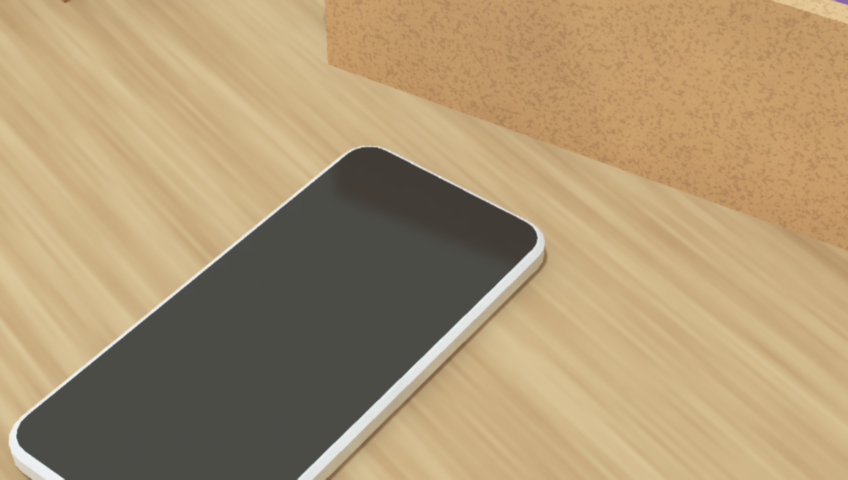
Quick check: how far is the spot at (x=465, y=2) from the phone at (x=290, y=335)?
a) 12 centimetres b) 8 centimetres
a) 12 centimetres
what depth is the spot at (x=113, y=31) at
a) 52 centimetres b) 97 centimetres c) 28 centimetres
a) 52 centimetres
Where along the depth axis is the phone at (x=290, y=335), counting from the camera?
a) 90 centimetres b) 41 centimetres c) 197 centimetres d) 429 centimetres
b) 41 centimetres
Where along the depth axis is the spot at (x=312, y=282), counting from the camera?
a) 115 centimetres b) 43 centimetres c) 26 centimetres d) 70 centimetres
b) 43 centimetres
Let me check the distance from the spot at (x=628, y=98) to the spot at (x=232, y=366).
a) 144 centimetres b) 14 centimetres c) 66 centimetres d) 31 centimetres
b) 14 centimetres
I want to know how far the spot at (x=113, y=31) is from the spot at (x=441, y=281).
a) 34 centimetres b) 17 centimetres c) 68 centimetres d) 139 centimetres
b) 17 centimetres
